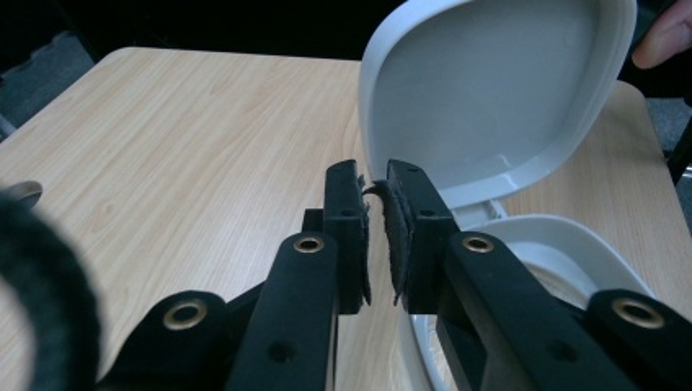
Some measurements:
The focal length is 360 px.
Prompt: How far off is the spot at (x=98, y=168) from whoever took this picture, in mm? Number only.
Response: 327

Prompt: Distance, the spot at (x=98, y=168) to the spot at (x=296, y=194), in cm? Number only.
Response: 19.7

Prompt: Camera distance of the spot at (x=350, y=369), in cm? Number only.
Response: 20.0

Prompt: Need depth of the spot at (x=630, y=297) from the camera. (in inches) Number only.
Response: 2.4

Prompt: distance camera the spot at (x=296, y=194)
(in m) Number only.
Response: 0.282

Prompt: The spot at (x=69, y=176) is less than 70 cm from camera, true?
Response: Yes.

